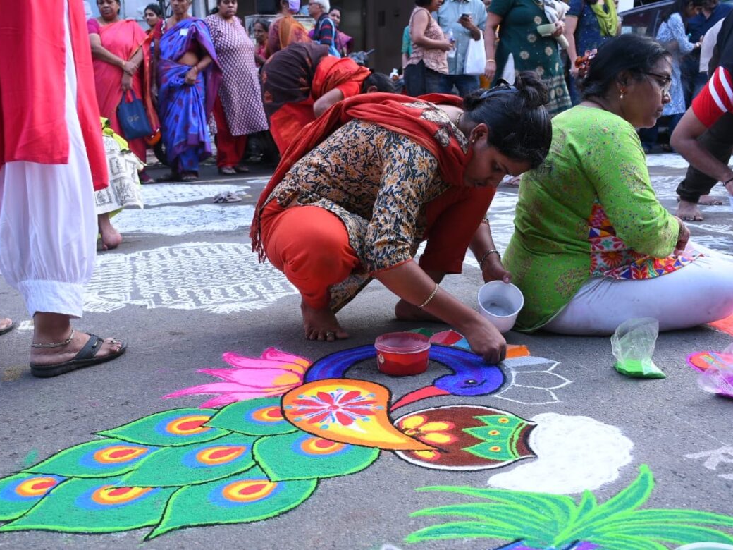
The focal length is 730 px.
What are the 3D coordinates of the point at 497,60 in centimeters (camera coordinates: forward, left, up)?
(533, -96, 156)

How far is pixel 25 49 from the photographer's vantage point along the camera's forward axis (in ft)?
6.08

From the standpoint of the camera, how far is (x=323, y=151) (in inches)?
88.3

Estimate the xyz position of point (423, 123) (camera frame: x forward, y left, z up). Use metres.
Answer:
(1.99, -0.16, 0.42)

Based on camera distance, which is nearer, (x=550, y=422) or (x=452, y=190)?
(x=550, y=422)

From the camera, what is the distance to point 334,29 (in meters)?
6.41

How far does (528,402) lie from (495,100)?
802 mm

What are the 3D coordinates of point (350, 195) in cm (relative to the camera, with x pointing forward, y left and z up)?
(228, 5, 25)

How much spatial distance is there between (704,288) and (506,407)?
2.81 feet

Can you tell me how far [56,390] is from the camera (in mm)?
1973

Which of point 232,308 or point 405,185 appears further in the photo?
point 232,308

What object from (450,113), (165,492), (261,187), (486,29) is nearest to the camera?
(165,492)

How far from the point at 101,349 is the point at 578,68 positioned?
216cm

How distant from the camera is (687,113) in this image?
10.7 feet

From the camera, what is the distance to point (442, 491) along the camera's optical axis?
4.70 feet

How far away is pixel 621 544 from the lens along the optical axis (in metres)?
1.26

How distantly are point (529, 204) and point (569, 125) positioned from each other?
0.29 metres

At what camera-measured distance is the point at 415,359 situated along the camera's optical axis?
2035 millimetres

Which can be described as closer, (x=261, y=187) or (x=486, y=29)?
(x=486, y=29)

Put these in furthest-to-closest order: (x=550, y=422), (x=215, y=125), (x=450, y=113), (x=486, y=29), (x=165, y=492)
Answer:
1. (x=215, y=125)
2. (x=486, y=29)
3. (x=450, y=113)
4. (x=550, y=422)
5. (x=165, y=492)

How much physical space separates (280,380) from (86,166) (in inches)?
32.1

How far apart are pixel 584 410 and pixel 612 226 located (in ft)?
2.24

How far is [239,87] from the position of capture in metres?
7.02
